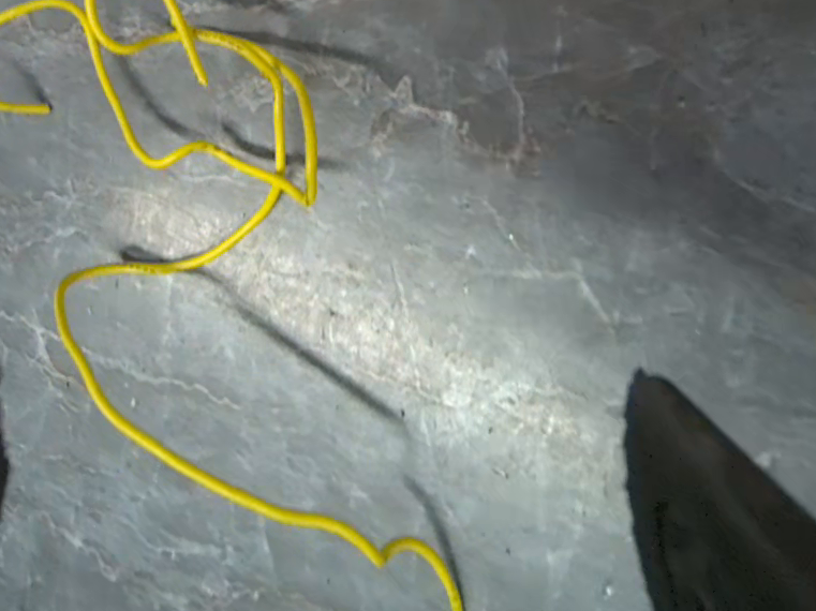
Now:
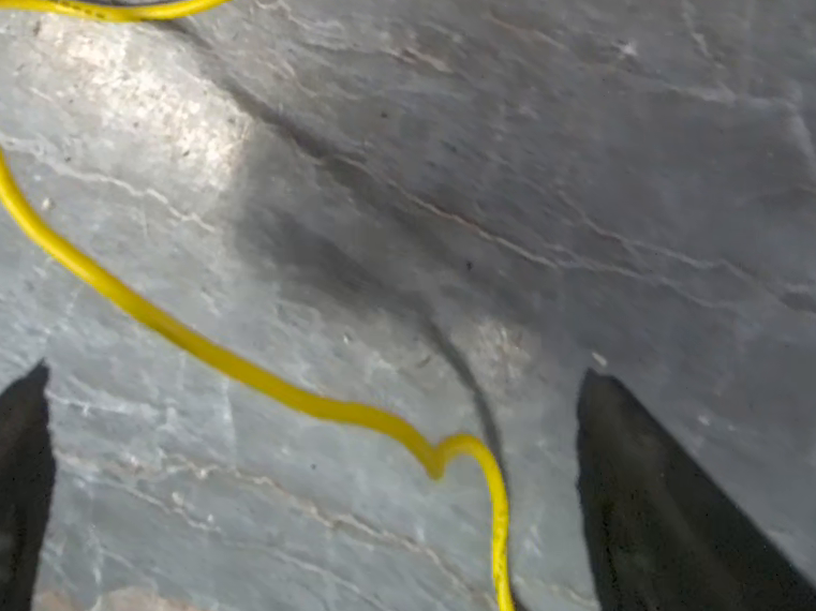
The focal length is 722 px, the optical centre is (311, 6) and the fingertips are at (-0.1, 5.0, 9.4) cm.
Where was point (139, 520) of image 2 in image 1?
out of view
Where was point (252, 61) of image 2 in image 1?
[247, 289]
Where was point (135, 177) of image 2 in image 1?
[186, 377]
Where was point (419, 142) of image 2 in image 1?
[356, 329]
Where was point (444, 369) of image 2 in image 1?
[402, 492]
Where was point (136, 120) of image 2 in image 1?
[182, 337]
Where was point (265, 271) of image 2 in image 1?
[275, 433]
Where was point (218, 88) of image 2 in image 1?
[229, 309]
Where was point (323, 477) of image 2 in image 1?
[336, 588]
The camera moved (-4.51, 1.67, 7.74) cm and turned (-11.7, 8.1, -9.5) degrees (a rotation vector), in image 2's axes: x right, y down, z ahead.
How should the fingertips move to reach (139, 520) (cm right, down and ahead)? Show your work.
Match in image 1: out of view, so can't triangulate
Depth: about 14.6 cm
Right of the camera: about -3.5 cm
Down from the camera: about 9.8 cm
From the fingertips = (right, down, depth) - fingertips = (-3.5, 9.8, 14.6) - (-0.1, 5.0, 9.4) = (-3.4, 4.8, 5.2) cm
Would closing now pinch that exact spot? no
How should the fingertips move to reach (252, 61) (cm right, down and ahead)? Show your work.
Match in image 1: (247, 289)
Lens distortion: small
Without the rotation = (247, 289) rotated by (11.7, -8.1, 9.5) degrees = (116, 113)
Parallax in x = 116 - 252 = -136 px
Pixels from centre = 116 - 311 = -195 px
Depth = (focal length * move right - pixels from centre * move ahead) / parallax = (722 * (-4.51) - (-195) * 7.74) / (-136) = (-3256.22 - (-1509.3)) / (-136) = -1746.92 / (-136) = 12.8 cm
Right of the camera = (x - centre x) * depth / focal length = (252 - 311) * 12.8 / 722 = -1.0 cm
Down from the camera = (y - centre y) * depth / focal length = (61 - 6) * 12.8 / 722 = 1.0 cm
From the fingertips = (right, down, depth) - fingertips = (-1.0, 1.0, 12.8) - (-0.1, 5.0, 9.4) = (-0.9, -4.0, 3.4) cm
Would closing now pinch that exact spot? no
